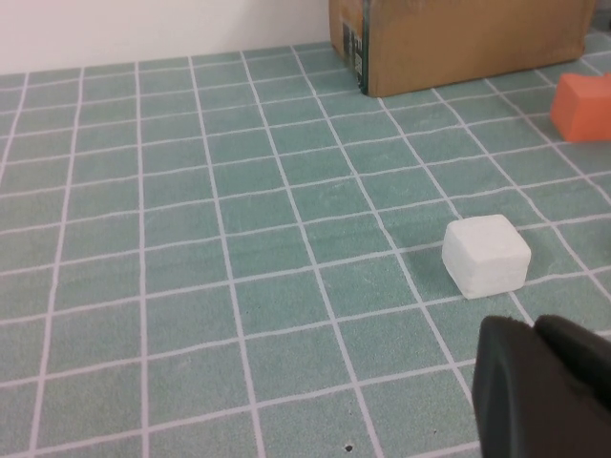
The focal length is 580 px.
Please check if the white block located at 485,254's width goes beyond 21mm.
Yes.
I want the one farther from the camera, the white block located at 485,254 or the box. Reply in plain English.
In this photo, of the white block located at 485,254 and the box, the more distant one is the box.
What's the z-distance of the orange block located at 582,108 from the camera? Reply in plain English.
The z-distance from the camera to the orange block located at 582,108 is 411mm.
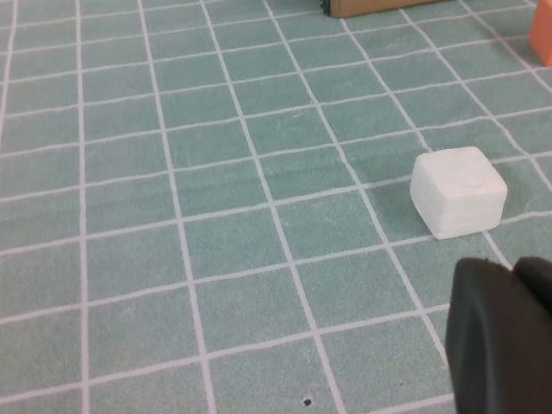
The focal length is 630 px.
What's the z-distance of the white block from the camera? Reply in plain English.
The z-distance from the camera to the white block is 306mm.
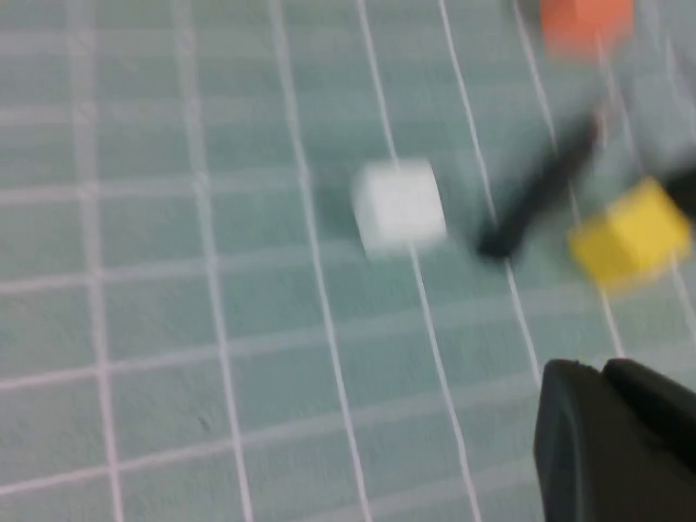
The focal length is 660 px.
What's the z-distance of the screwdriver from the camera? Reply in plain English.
The z-distance from the camera to the screwdriver is 362mm.
